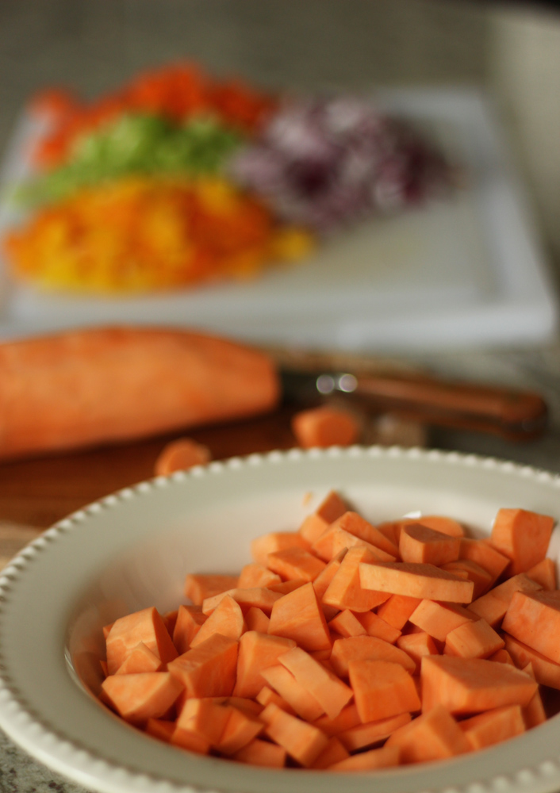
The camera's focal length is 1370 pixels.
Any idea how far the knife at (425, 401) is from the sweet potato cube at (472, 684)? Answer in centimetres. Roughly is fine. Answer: ~28 centimetres
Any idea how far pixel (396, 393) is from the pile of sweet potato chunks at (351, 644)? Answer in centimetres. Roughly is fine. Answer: ~25 centimetres
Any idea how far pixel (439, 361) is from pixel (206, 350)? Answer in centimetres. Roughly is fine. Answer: ~17 centimetres
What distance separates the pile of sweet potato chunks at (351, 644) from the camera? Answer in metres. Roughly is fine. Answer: ~0.46 metres
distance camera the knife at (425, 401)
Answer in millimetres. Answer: ~691 millimetres
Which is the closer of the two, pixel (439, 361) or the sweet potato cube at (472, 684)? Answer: The sweet potato cube at (472, 684)
